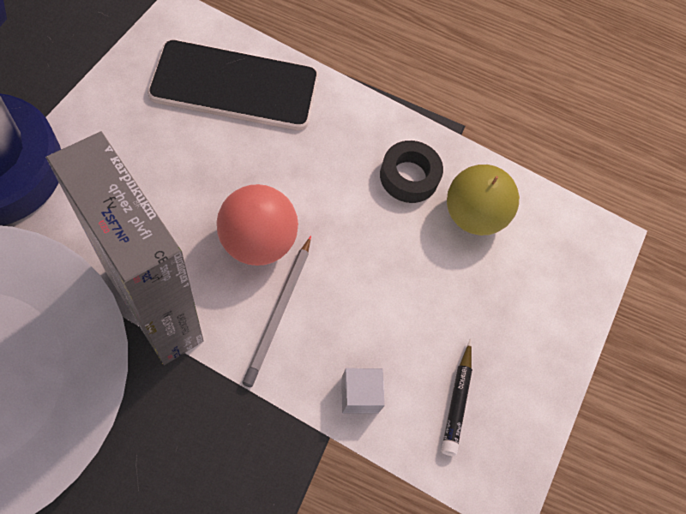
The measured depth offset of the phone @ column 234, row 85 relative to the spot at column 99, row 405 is 0.143 metres.
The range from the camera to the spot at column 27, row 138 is 0.561 metres.
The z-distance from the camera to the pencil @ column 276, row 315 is 0.551 metres.
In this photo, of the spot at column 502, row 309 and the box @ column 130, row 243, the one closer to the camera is the box @ column 130, row 243.
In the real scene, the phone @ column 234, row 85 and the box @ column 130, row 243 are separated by 0.302 metres, point to point.
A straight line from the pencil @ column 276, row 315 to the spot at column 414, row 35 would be 1.276 metres long.
